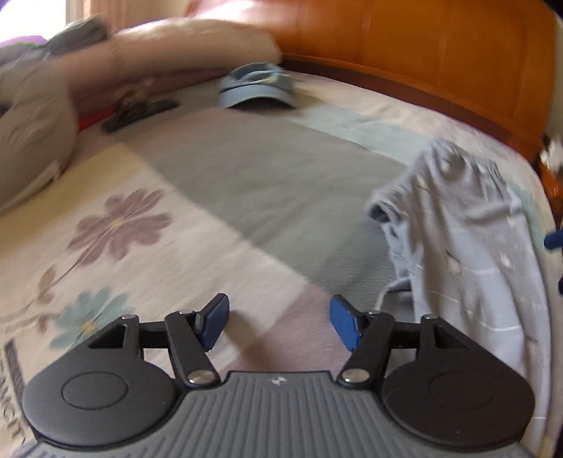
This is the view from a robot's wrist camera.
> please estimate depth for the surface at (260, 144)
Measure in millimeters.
roughly 330 millimeters
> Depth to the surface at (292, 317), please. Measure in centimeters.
roughly 15.8 centimeters
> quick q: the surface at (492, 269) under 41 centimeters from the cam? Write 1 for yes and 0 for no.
1
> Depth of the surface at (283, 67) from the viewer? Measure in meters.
roughly 0.878 meters
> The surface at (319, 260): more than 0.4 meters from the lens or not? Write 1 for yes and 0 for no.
0
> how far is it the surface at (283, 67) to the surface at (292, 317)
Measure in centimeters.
roughly 101.8 centimeters
